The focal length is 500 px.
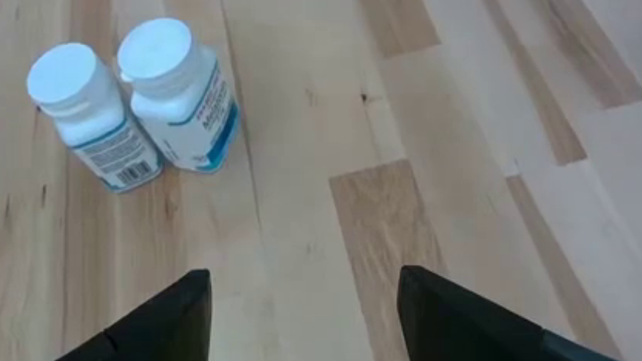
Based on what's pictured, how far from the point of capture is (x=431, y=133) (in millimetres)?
296

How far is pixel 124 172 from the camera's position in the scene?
282 millimetres

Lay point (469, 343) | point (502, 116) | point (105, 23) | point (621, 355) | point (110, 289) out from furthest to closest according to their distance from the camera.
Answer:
point (105, 23)
point (502, 116)
point (110, 289)
point (621, 355)
point (469, 343)

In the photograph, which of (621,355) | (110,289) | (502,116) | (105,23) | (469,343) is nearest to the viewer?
(469,343)

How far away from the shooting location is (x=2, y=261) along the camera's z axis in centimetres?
28.4

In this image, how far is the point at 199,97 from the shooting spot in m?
0.256

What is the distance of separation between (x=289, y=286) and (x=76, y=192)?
0.504 ft

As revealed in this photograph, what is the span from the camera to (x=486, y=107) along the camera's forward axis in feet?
0.985

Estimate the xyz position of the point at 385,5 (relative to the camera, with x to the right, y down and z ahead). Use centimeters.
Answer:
(4.1, -11.7, 34.9)

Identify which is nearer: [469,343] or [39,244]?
[469,343]

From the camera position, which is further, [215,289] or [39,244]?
[39,244]

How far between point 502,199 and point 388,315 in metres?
0.086

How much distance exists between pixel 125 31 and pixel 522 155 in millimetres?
286

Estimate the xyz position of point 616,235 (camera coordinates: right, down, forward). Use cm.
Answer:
(14.0, 2.7, 25.7)

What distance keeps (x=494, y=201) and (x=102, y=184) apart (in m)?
0.230

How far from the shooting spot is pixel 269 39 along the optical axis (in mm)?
347

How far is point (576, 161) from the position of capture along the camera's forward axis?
278 millimetres

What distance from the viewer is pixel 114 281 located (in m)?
0.270

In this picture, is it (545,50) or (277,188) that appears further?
(545,50)

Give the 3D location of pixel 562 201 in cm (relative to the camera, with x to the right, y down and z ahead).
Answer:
(12.0, 1.1, 26.8)

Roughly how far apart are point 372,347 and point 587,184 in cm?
13.8

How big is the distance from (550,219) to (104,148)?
23.5cm

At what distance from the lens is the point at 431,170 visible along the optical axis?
28.4cm
